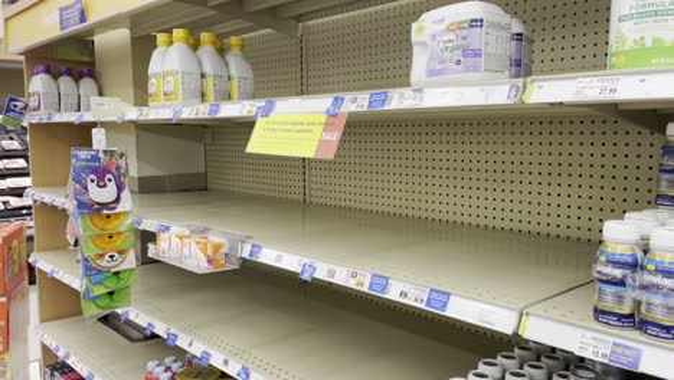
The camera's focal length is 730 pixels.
### Depth to the white plastic bottle with yellow cap at pixel (x=182, y=72), please.
1.89 meters

### Guess how far point (x=555, y=134) is from the lens.
1.66 meters

### distance from camera to the supplement bottle at pixel (x=617, y=275)?
1.12 meters

### depth of point (x=311, y=177)
2.26 meters

### what is distance of point (x=441, y=196) to the camera
1.89 meters

